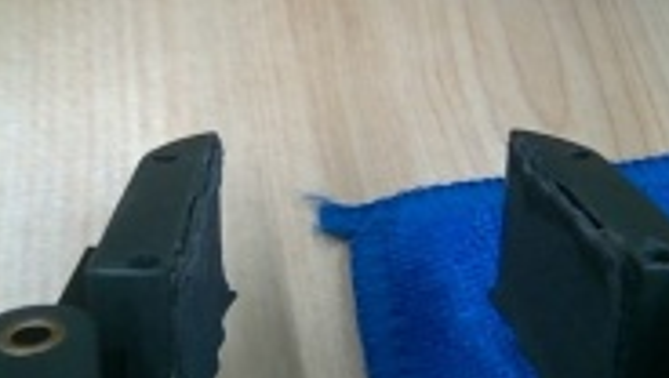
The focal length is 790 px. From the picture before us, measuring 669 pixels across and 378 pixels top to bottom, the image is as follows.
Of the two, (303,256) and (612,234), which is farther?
(303,256)

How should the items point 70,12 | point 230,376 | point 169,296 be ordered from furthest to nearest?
point 70,12, point 230,376, point 169,296

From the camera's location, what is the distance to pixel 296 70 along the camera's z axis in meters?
0.14

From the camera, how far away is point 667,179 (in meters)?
0.14

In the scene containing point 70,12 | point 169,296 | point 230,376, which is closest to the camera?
point 169,296

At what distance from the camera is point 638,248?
0.237 ft

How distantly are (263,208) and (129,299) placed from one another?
0.06m

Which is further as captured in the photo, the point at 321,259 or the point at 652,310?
the point at 321,259

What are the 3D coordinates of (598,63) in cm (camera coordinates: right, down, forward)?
(4.9, -2.4, 14.8)

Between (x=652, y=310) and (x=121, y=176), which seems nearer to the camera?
(x=652, y=310)

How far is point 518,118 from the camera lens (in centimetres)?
14.2

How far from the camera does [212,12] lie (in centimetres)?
14.5

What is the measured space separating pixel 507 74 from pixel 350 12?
0.102ft

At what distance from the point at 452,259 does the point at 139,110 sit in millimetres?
58

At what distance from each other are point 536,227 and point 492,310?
3.9 centimetres

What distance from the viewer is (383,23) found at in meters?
0.15

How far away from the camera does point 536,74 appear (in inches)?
5.75

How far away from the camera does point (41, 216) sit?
12.4cm

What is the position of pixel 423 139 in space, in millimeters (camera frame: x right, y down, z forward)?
(15, -9, 138)

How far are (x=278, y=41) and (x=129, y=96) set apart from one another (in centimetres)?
2.9

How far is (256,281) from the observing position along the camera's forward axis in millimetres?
124

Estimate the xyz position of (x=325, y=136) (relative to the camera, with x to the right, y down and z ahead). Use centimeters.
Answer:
(-0.2, -0.9, 13.6)

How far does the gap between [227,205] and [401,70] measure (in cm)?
4.1
